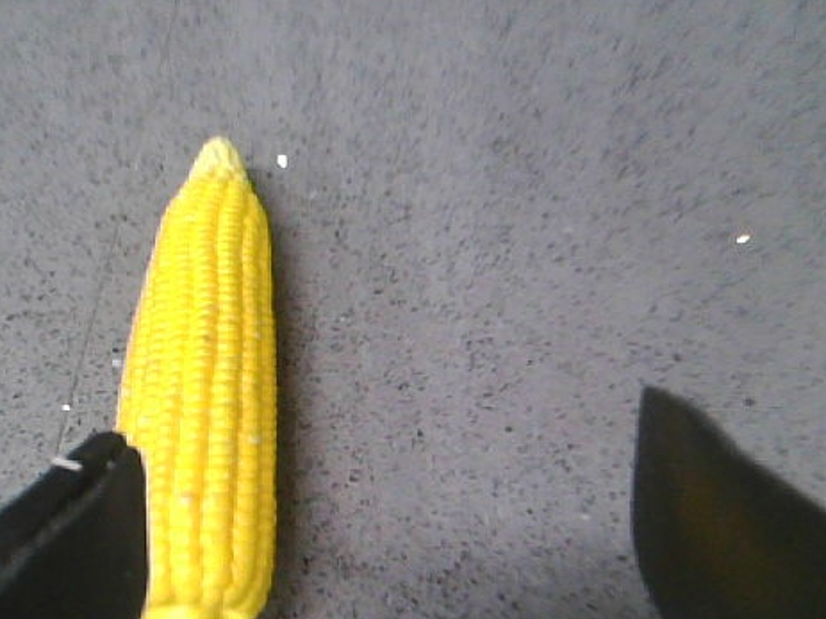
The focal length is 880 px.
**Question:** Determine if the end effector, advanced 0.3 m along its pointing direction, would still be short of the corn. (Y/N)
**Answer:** N

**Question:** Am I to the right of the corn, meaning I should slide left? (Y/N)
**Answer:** Y

